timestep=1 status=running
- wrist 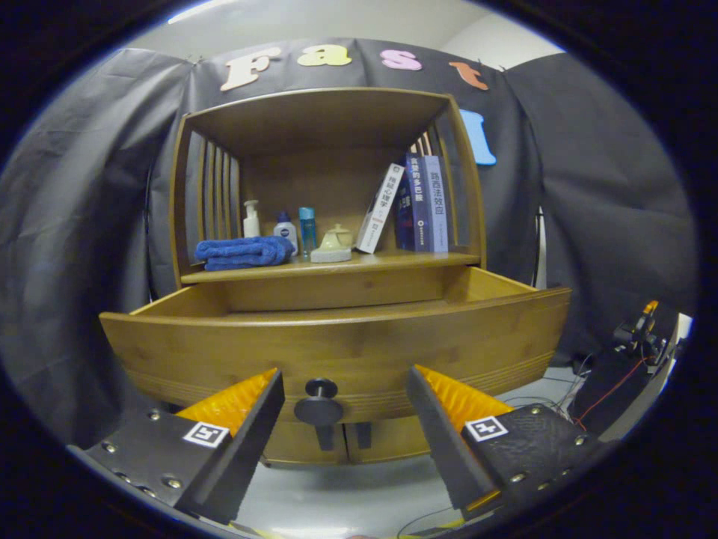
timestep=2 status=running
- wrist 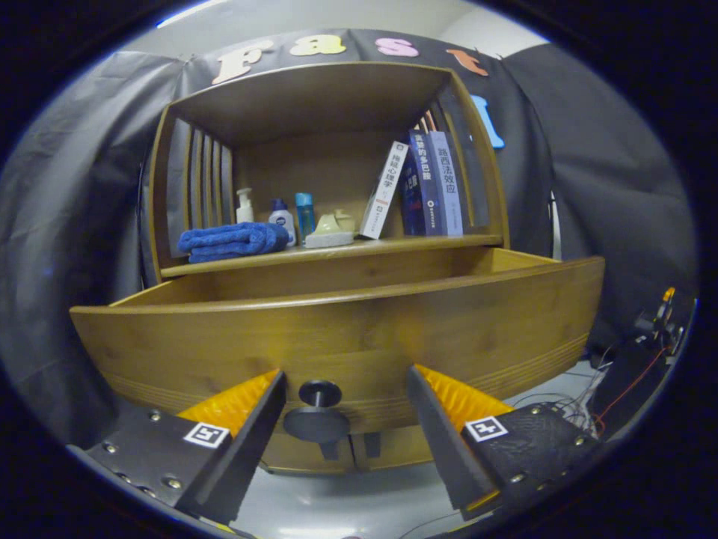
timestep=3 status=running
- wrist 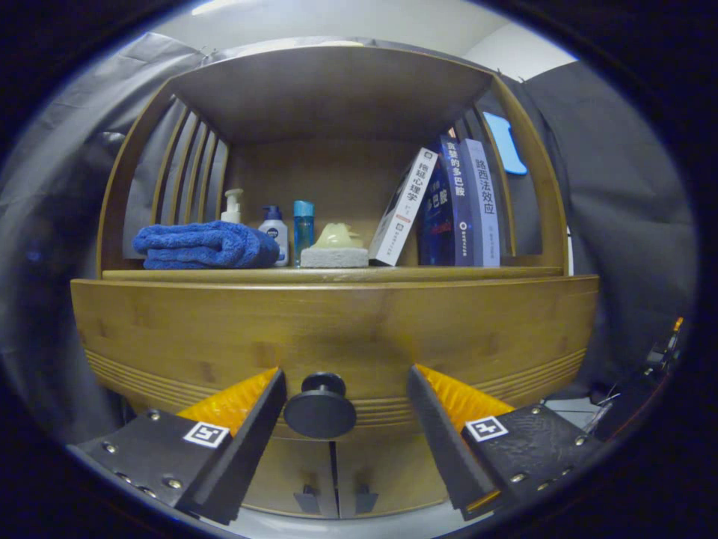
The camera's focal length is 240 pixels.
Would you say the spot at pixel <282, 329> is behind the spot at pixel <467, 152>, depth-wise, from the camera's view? No.
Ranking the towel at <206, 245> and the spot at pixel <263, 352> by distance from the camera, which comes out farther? The towel at <206, 245>.
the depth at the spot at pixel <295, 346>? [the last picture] Around 0.158 m.
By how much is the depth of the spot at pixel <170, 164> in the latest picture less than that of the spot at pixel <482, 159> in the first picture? 0.509 m.
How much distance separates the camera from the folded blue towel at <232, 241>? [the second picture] Around 0.357 m.
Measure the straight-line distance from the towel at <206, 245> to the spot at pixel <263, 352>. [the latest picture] Around 0.163 m.
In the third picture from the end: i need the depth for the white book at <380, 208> Around 0.556 m.
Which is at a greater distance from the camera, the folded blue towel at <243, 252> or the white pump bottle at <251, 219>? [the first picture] The white pump bottle.
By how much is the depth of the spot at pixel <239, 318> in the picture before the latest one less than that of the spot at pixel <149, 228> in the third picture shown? 0.100 m.
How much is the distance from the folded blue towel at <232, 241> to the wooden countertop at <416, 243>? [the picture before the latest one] Around 0.285 m.
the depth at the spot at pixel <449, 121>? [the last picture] Around 0.433 m.
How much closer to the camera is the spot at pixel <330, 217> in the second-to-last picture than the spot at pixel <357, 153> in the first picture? 0.290 m.
